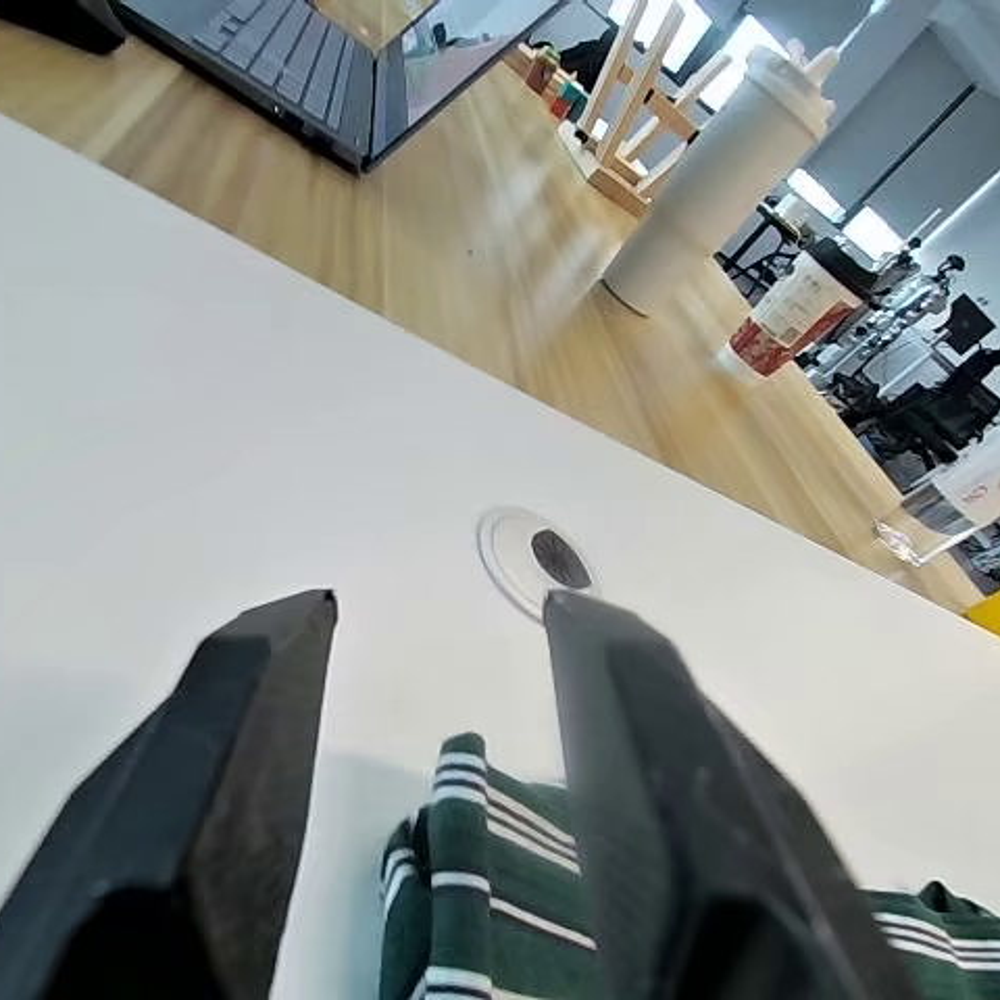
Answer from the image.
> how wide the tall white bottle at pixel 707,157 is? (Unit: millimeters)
76 mm
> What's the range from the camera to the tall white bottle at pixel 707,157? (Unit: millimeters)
511 mm
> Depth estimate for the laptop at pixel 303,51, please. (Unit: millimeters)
484 mm
